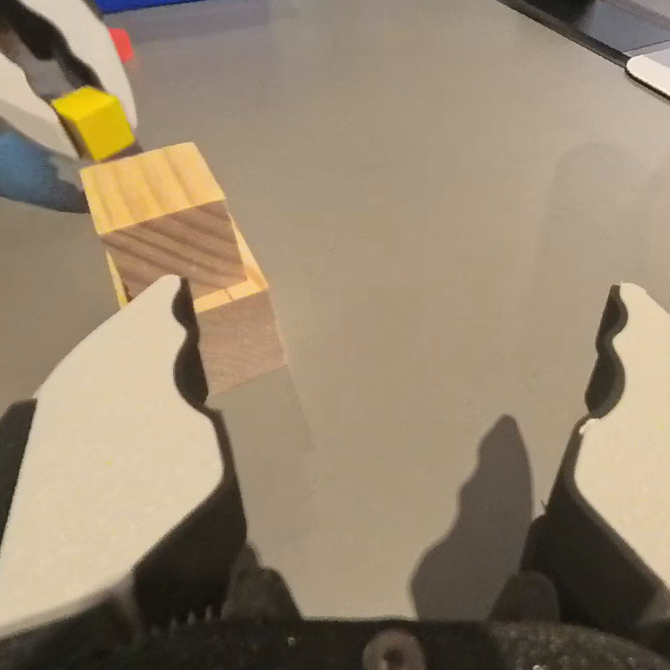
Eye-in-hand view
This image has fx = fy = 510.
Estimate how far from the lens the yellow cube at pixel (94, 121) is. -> 270 millimeters
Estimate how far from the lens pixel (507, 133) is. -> 344 millimeters
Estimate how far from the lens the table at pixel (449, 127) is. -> 352 millimeters
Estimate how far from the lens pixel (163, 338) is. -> 103 millimeters
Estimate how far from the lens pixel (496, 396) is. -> 214 millimeters
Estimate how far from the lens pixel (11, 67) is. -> 258 millimeters
